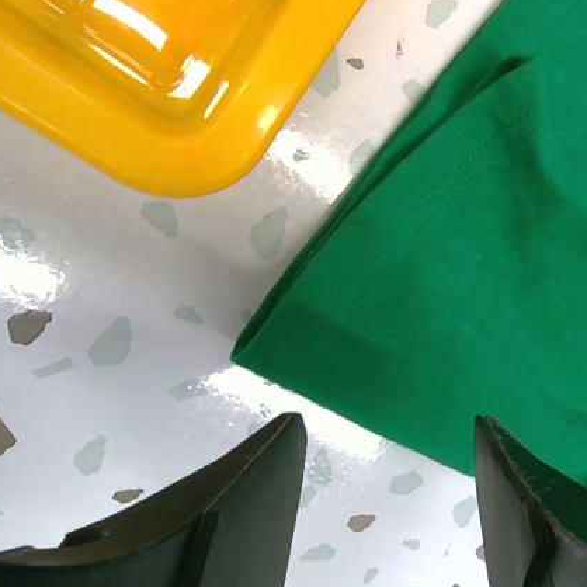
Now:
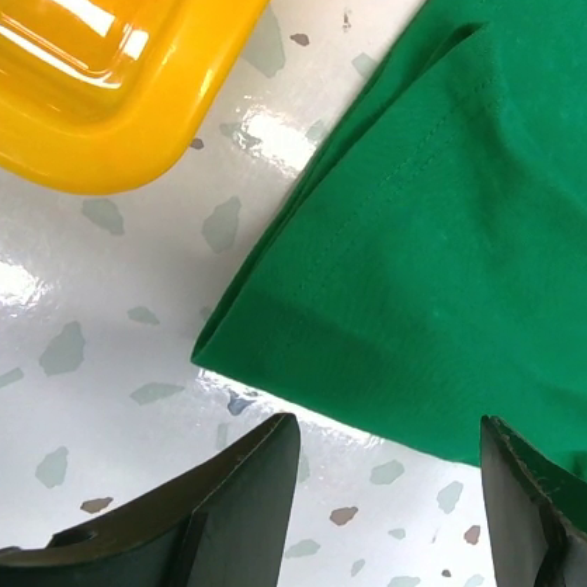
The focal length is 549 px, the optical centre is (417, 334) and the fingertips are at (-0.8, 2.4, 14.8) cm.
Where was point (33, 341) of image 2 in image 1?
[84, 333]
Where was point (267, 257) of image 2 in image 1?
[311, 264]
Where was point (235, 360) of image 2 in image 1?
[273, 362]
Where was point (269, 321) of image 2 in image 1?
[307, 327]
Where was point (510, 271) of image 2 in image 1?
[539, 293]
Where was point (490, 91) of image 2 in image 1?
[533, 121]
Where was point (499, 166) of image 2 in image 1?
[535, 191]
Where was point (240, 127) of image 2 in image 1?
[294, 142]
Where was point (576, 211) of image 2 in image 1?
out of view
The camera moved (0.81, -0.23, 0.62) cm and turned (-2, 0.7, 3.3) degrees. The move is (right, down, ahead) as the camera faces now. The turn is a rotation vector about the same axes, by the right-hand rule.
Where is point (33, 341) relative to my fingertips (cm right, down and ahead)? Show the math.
Match in image 1: (84, 333)
Lens distortion: small
Corrected for the turn = (84, 333) rotated by (2, -0.7, -3.3) degrees = (75, 333)
Disparity in x = 75 - 33 = 42 px
Pixels from centre = 75 - 417 = -342 px
Depth = (focal length * move right - pixels from centre * move ahead) / disparity = (549 * 0.81 - (-342) * 0.62) / 42 = (444.69 - (-212.04)) / 42 = 656.73 / 42 = 15.6 cm
Right of the camera: about -11.1 cm
Down from the camera: about 0.2 cm
Offset = (right, down, depth) - fingertips = (-11.1, 0.2, 15.6) - (-0.8, 2.4, 14.8) = (-10.3, -2.2, 0.8) cm
Between the fingers? no
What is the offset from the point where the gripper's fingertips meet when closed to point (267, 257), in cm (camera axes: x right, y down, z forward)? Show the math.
Match in image 1: (311, 264)
Lens distortion: small
Corrected for the turn = (311, 264) rotated by (2, -0.7, -3.3) degrees = (299, 251)
Disparity in x = 299 - 267 = 32 px
Pixels from centre = 299 - 417 = -118 px
Depth = (focal length * move right - pixels from centre * move ahead) / disparity = (549 * 0.81 - (-118) * 0.62) / 32 = (444.69 - (-73.16)) / 32 = 517.85 / 32 = 16.2 cm
Right of the camera = (x - centre x) * depth / focal length = (267 - 417) * 16.2 / 549 = -4.4 cm
Down from the camera = (y - centre y) * depth / focal length = (257 - 334) * 16.2 / 549 = -2.3 cm
Offset = (right, down, depth) - fingertips = (-4.4, -2.3, 16.2) - (-0.8, 2.4, 14.8) = (-3.6, -4.7, 1.4) cm
Between the fingers? no
